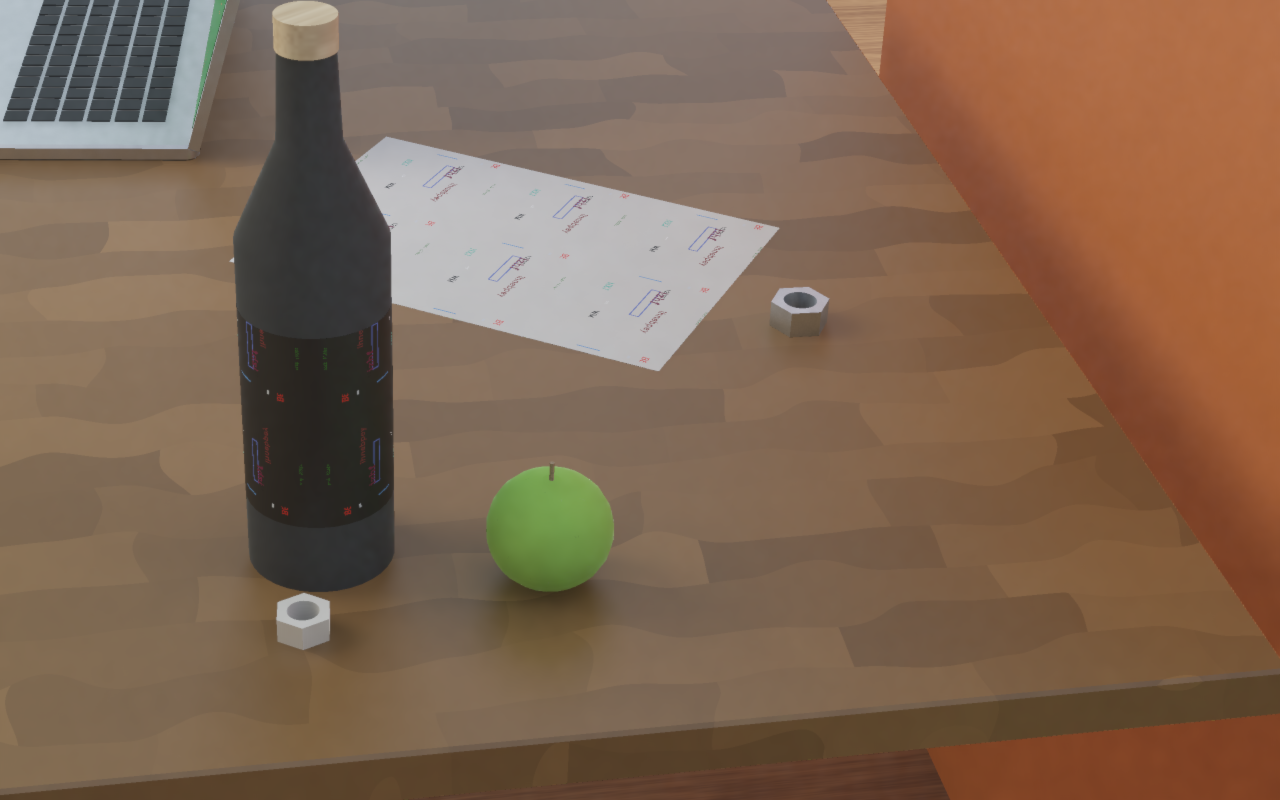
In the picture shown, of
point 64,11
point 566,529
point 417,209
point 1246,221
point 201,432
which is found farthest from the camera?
point 64,11

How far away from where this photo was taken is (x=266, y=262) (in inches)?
43.98

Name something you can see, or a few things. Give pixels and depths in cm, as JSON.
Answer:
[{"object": "nut", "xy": [303, 621], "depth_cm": 116.7}]

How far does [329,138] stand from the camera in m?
1.107

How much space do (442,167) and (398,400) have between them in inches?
12.12

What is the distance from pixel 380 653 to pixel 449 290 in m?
0.372

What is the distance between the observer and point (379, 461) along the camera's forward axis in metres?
1.192

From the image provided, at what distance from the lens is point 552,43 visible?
1829 mm

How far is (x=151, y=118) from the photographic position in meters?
1.652

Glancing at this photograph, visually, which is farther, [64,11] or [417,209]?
[64,11]

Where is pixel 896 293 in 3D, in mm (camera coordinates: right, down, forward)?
(164, -68, 1511)

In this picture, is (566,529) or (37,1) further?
(37,1)

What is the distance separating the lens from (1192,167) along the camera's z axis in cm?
150.0

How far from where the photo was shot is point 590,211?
5.213ft

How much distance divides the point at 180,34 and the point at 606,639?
78.4 centimetres

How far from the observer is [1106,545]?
1279mm

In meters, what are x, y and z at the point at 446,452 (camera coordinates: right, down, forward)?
(-0.109, 0.030, 1.328)

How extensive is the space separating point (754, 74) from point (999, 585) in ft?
2.164
